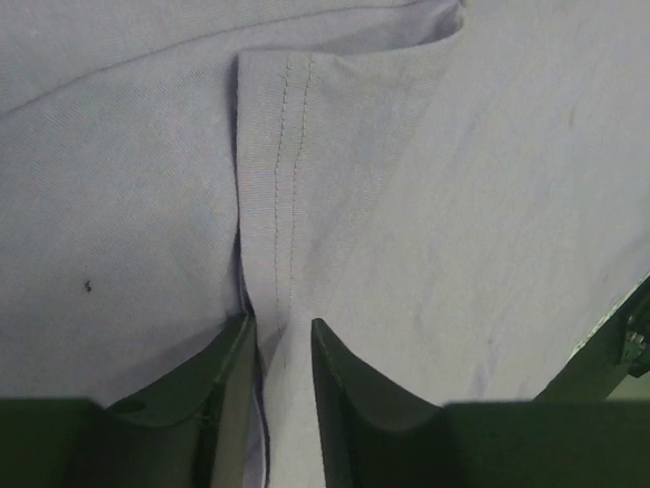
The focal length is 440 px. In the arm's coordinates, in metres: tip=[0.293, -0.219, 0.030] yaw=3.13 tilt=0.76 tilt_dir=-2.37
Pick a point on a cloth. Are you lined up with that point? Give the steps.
Cloth: pixel (412, 173)
Where the gripper would land, going straight down: (264, 313)
Gap right in the image ≈ 0.071 m
Gap up in the image ≈ 0.044 m
Image right, in the arm's axes = (cos(yaw), sin(yaw)) = (cos(3.13), sin(3.13)) = (-1.000, 0.012)
Image up, in the arm's axes = (-sin(yaw), cos(yaw)) = (-0.012, -1.000)
Move = gap right × image right + gap up × image up = 0.071 × (-1.000, 0.012) + 0.044 × (-0.012, -1.000) = (-0.072, -0.043) m
Goal = tip + move = (0.293, -0.219) + (-0.072, -0.043) = (0.221, -0.262) m
Length of the move = √((-0.072)² + (-0.043)²) = 0.084 m
Lined up (within 0.02 m)? 0.084 ≥ 0.02, so no
